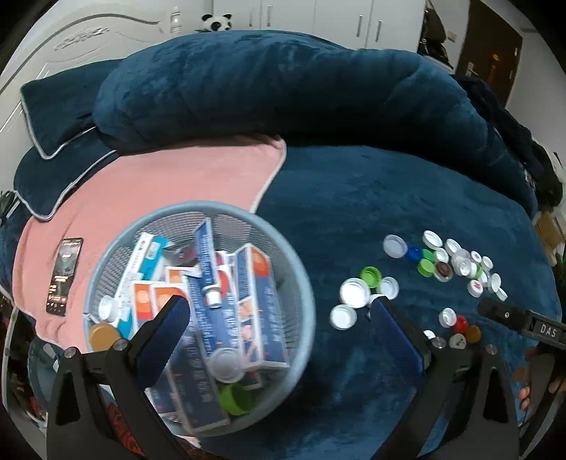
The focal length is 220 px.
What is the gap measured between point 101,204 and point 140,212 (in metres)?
0.128

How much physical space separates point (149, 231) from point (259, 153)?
13.16 inches

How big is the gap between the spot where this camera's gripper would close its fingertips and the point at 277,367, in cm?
8.0

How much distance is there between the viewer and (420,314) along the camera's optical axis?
0.827 ft

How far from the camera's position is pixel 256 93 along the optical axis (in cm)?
40.0

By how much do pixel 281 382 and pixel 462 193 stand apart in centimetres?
64.2

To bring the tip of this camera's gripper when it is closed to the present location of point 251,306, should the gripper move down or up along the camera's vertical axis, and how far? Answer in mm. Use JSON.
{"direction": "down", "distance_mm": 27}

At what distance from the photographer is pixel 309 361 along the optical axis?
0.221m

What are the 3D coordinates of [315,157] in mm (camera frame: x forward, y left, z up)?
(493, -78, 186)

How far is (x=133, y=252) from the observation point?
223mm

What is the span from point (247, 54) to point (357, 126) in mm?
323

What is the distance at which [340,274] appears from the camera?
0.959 feet

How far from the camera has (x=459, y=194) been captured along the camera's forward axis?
1.463 feet

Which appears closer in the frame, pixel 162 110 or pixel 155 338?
pixel 155 338

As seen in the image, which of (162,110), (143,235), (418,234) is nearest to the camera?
(143,235)

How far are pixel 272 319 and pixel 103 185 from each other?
50.3cm

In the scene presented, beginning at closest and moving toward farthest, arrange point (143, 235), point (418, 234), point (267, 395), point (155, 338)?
point (155, 338) < point (267, 395) < point (143, 235) < point (418, 234)

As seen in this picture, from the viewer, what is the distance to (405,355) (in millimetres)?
67

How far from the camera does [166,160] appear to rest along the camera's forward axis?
1.509ft

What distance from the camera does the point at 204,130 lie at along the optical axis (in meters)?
0.470

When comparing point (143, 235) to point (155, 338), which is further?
point (143, 235)

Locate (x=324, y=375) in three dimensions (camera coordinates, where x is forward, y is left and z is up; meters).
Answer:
(0.211, -0.049, -0.161)

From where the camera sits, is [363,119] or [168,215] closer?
[168,215]

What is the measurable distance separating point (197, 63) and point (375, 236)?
56.3cm

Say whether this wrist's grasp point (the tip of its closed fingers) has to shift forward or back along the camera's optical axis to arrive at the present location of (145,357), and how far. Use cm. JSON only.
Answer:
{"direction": "back", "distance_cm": 6.9}

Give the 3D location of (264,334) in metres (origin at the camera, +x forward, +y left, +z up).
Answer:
(0.168, 0.015, -0.082)

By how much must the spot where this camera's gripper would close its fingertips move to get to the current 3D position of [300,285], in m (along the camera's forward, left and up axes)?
(0.077, -0.018, -0.013)
